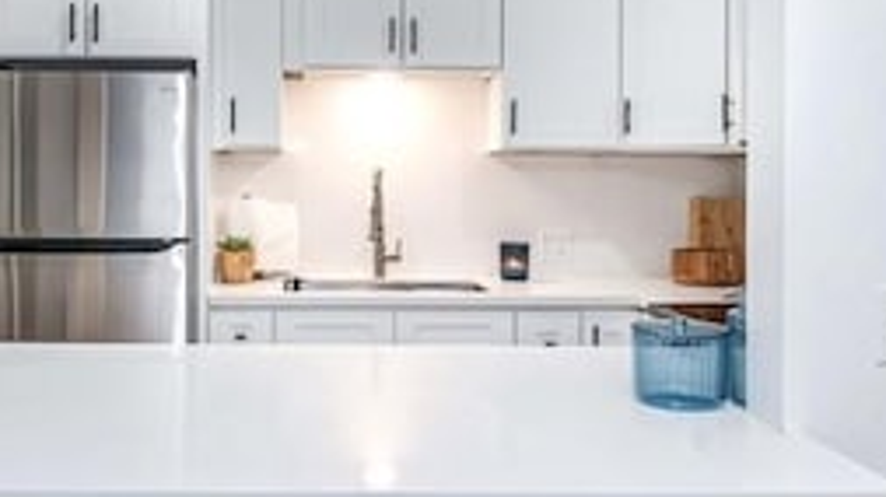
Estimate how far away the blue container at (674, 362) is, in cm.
172.8
